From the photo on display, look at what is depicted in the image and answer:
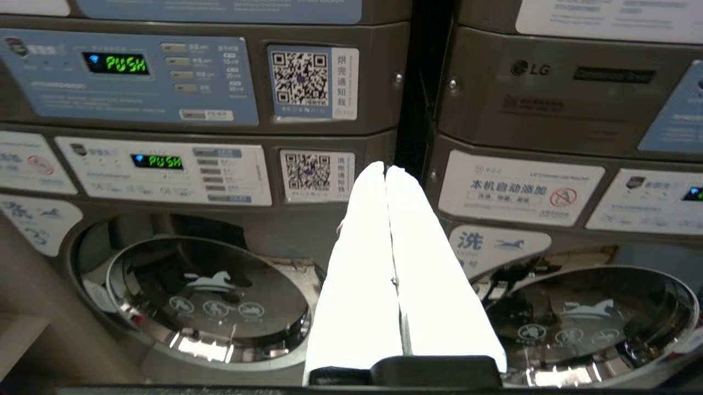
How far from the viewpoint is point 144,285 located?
0.747 metres

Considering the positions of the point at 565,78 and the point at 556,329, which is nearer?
the point at 565,78

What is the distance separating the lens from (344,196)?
52.3 cm

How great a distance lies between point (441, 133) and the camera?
0.467 metres

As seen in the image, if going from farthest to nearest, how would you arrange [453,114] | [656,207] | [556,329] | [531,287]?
[556,329]
[531,287]
[656,207]
[453,114]

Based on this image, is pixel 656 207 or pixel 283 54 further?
pixel 656 207

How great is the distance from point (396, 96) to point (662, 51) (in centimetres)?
26.6

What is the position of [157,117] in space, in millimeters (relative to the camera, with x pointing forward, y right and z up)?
(438, -238, 102)

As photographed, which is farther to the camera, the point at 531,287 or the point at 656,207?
the point at 531,287

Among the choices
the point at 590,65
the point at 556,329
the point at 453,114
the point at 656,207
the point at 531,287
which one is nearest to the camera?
the point at 590,65

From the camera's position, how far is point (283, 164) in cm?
49.1

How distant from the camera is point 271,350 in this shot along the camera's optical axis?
83.9 cm

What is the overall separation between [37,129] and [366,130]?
0.433 metres

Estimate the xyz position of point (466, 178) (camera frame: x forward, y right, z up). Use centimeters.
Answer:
(48.5, 15.4, 3.1)

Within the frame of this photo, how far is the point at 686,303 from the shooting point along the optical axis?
0.642 meters

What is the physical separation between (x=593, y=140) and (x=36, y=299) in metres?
1.092

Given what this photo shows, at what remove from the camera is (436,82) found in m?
0.459

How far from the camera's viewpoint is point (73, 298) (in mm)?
797

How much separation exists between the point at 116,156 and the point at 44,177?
0.491 ft

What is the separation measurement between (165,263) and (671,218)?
2.733 feet

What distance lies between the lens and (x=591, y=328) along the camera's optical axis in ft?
2.345

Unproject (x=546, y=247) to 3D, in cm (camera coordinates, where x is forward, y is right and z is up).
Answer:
(54.7, 29.7, -7.0)

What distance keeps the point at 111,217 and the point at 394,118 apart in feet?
1.549
